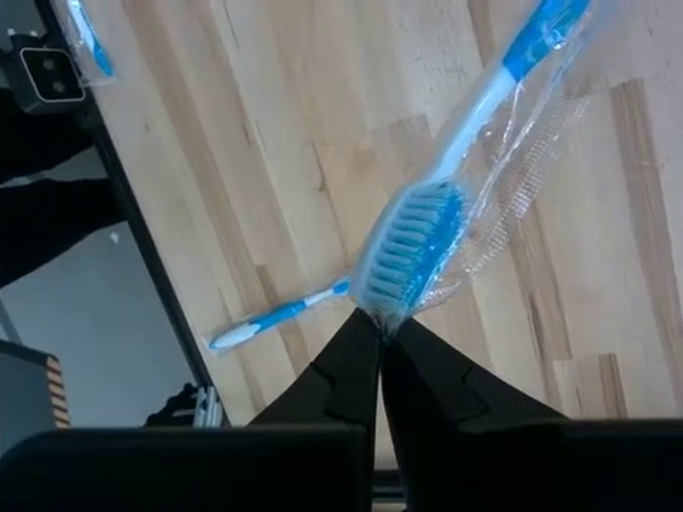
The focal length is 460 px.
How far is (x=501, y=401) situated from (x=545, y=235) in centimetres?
28.7

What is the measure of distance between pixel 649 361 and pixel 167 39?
43.8cm

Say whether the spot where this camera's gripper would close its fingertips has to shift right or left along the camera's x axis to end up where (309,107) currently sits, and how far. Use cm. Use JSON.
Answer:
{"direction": "left", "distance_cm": 3.5}

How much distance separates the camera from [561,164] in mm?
305

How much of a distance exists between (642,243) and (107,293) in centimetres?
160.1

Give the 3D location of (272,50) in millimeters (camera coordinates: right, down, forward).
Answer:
(-52, -153, 343)

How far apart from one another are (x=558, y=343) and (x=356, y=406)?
32.6cm

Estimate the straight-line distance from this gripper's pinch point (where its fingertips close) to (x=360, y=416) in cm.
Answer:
5.0

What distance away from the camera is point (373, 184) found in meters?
0.351

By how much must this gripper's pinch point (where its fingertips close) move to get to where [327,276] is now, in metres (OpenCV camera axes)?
(-0.022, -0.001, 0.280)

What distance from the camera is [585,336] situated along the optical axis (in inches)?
13.22

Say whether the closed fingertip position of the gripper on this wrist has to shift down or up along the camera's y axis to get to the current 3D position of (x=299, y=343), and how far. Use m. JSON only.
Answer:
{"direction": "down", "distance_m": 0.061}

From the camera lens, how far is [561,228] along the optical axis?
318 mm

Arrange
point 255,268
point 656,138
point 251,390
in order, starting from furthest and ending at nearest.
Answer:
point 251,390 → point 255,268 → point 656,138

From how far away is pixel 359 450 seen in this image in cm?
3.6

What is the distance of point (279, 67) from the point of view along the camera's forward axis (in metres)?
0.345

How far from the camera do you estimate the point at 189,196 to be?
40.9 cm

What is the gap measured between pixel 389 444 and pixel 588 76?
335 mm

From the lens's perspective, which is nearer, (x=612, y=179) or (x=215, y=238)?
(x=612, y=179)

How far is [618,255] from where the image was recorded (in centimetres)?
31.1

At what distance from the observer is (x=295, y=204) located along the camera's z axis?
377 mm

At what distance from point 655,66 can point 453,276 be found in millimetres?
183

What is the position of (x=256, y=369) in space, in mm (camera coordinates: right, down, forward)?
(-82, 109, 447)

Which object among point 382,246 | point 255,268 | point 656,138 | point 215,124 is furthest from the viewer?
point 255,268

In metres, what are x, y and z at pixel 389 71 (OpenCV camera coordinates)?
(0.033, -0.128, 0.322)

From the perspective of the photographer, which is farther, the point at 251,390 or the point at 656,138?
the point at 251,390
